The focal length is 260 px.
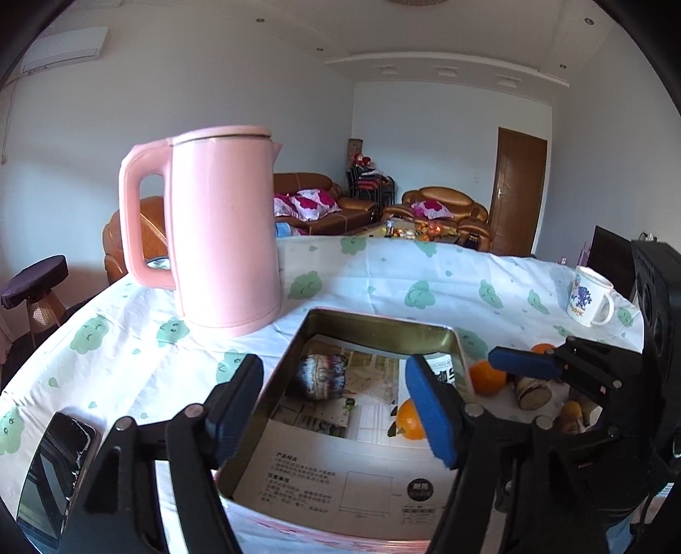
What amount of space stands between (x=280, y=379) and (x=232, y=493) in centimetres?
9.7

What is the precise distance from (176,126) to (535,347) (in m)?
2.737

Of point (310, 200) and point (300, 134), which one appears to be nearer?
point (310, 200)

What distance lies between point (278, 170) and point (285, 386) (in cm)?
332.8

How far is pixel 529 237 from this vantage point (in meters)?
3.327

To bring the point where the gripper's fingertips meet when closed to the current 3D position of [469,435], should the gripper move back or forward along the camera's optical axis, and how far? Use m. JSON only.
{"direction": "back", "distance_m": 0.064}

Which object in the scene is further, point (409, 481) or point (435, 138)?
point (435, 138)

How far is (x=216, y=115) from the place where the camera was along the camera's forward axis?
6.604ft

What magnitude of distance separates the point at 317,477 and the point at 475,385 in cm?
16.9

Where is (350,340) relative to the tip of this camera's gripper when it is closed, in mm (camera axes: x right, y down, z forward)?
(18, 17, 143)

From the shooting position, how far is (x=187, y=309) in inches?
10.77

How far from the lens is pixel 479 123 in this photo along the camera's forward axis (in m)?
3.056

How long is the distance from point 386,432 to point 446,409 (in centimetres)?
12.6

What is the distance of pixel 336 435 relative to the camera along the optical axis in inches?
7.00

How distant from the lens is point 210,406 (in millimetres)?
77

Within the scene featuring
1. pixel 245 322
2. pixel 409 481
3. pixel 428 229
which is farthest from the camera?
pixel 428 229

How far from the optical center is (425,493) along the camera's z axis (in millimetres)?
130

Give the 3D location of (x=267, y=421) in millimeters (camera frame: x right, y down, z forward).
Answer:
(-51, 101, 181)

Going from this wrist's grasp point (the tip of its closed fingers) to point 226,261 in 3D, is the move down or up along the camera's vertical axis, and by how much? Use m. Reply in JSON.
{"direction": "up", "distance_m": 0.066}

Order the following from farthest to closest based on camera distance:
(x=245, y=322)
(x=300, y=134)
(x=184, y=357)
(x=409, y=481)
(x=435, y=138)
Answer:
1. (x=435, y=138)
2. (x=300, y=134)
3. (x=245, y=322)
4. (x=184, y=357)
5. (x=409, y=481)

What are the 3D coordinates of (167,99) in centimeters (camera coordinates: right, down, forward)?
(-149.5, -172.5, 149.0)

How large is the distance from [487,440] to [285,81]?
3.790 metres

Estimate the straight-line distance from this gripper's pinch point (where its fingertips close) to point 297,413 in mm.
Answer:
95

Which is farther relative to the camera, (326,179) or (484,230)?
(326,179)

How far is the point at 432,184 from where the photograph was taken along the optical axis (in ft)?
12.598

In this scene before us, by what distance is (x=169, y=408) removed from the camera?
179 millimetres

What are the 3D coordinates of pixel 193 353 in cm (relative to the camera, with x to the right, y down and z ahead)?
(-15.1, 6.6, 24.7)
